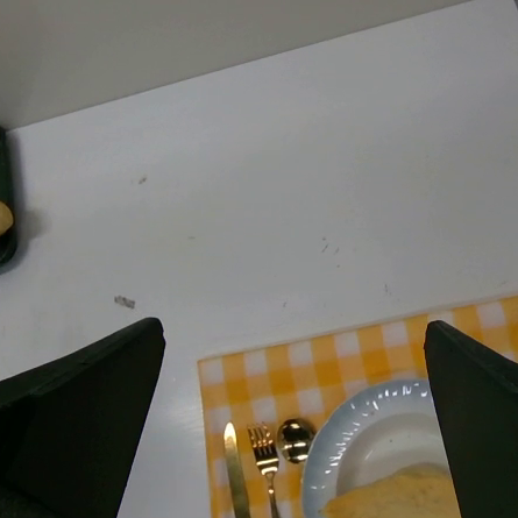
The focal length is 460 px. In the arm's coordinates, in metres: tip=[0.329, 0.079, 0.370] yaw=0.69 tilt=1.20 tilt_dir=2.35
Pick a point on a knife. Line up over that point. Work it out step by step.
Knife: at (238, 489)
Going straight down, the gripper lands at: (380, 392)
Offset right in the picture ~ -0.152 m
Offset up in the picture ~ -0.093 m
Picture right, in the arm's axes = (cos(yaw), sin(yaw)) = (cos(0.69), sin(0.69)) = (0.771, 0.637)
Picture up, in the arm's axes = (-sin(yaw), cos(yaw)) = (-0.637, 0.771)
Move = offset right * picture right + offset up * picture up = -0.152 * (0.771, 0.637) + (-0.093) * (-0.637, 0.771) = (-0.058, -0.169) m
Target = tip + move = (0.329, 0.079) + (-0.058, -0.169) = (0.271, -0.090) m
Length of the move = sqrt((-0.058)**2 + (-0.169)**2) = 0.179 m
Already lined up (within 0.02 m)? 0.179 >= 0.02, so no
